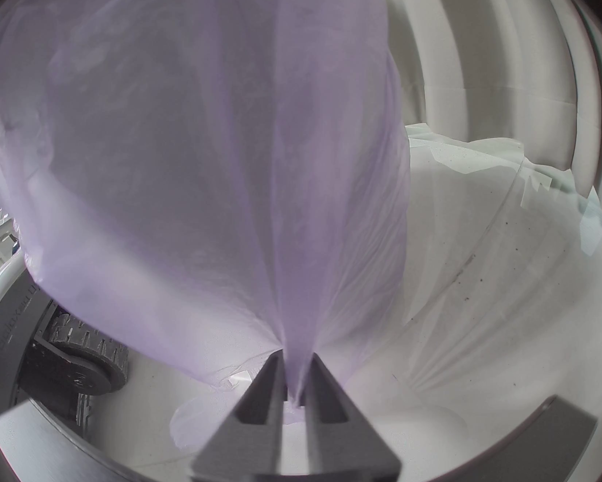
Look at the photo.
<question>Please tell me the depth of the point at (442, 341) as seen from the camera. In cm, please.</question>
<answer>10.3 cm</answer>
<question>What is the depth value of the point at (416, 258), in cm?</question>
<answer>15.9 cm</answer>
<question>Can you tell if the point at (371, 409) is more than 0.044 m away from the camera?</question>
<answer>Yes</answer>
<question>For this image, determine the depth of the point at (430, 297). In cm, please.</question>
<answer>12.9 cm</answer>
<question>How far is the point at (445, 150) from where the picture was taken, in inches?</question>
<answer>10.0 in</answer>
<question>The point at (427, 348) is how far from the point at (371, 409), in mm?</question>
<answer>56 mm</answer>
